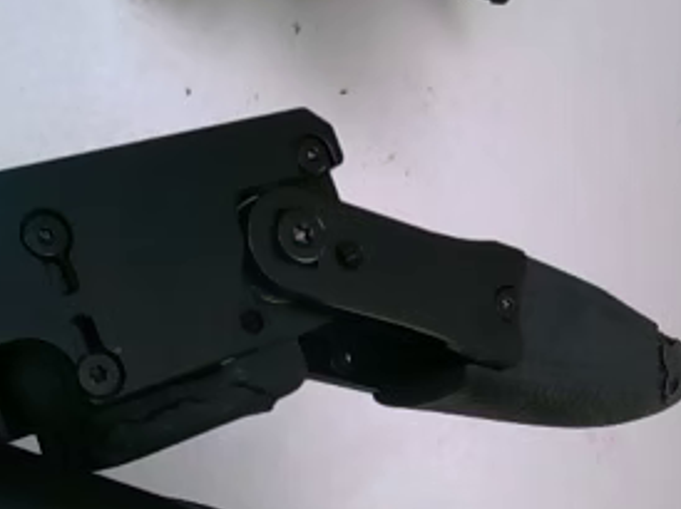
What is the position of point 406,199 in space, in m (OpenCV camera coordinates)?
(0.021, -0.017, 0.315)

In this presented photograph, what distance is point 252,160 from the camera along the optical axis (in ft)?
0.298

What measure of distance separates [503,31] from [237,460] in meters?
0.202

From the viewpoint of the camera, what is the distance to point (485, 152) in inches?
14.09

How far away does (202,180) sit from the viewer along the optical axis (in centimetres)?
8.7

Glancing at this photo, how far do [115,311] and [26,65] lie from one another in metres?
0.135

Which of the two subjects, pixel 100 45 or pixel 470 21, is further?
pixel 470 21

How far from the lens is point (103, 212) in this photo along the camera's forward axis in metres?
0.081

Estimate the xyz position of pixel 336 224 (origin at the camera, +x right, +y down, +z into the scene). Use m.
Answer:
(0.000, -0.003, 0.093)

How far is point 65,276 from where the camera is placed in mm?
79

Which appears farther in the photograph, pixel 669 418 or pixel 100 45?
pixel 669 418

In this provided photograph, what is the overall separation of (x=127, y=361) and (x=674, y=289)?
0.508m

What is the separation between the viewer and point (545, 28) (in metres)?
0.400

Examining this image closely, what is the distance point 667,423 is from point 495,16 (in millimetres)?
278

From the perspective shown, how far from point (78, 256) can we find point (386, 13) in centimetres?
24.1

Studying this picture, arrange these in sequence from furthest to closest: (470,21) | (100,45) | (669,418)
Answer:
1. (669,418)
2. (470,21)
3. (100,45)

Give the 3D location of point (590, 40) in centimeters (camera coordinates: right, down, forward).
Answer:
(11.1, -9.4, 43.9)

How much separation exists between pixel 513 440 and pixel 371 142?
142mm

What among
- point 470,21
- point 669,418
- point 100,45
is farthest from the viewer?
point 669,418

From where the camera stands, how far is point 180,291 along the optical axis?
8.4 cm

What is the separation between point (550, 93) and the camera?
1.328 ft

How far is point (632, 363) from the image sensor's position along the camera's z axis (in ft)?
0.389
